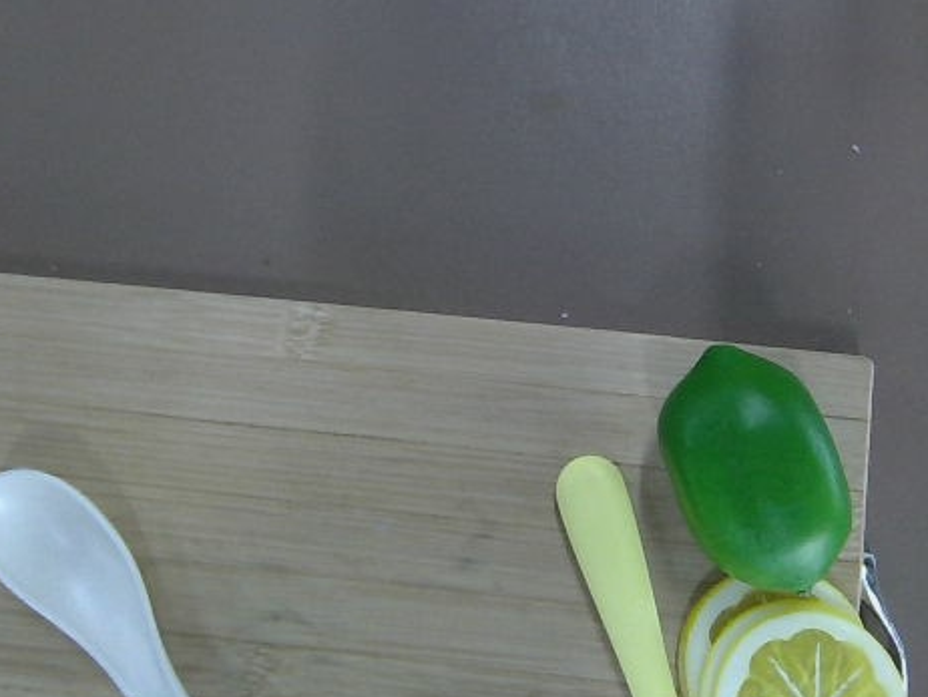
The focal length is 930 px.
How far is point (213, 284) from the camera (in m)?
0.325
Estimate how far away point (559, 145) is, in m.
0.329
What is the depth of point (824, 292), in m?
0.321
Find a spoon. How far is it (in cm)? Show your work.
Location: (595, 509)
Edge pixels: (599, 616), (653, 600)
Apparent size = sqrt((653 - 599)^2 + (616 - 600)^2) = 56 px
Actual size: about 1.7 cm
Depth = focal length * actual size / apparent size = 930 * 1.7 / 56 = 28.2 cm
